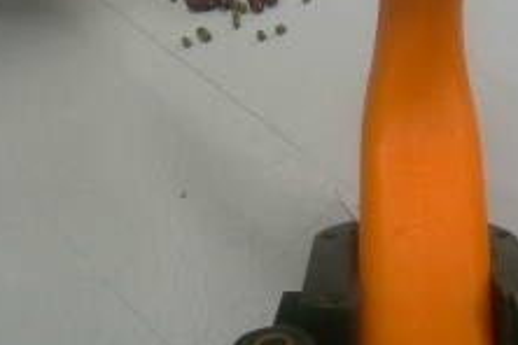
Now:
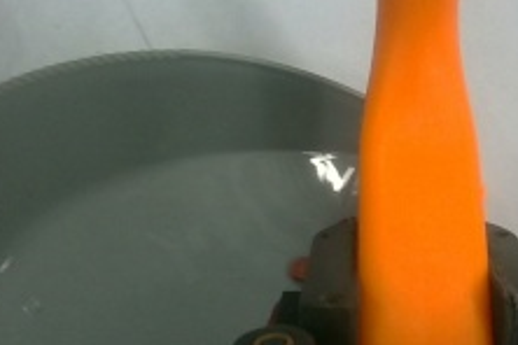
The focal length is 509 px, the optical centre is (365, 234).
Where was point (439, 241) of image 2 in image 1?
moved
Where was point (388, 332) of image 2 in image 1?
moved
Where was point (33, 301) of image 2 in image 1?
out of view
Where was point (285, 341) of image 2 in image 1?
on the gripper
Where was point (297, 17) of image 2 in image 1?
out of view
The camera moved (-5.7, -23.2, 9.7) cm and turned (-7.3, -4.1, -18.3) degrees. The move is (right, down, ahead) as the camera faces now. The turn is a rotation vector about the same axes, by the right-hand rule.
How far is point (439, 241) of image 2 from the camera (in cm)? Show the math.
In image 1: it moved, so can't triangulate
Depth by eye ≈ 8.8 cm
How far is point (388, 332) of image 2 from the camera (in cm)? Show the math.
In image 1: it moved, so can't triangulate
Depth by eye ≈ 8.2 cm
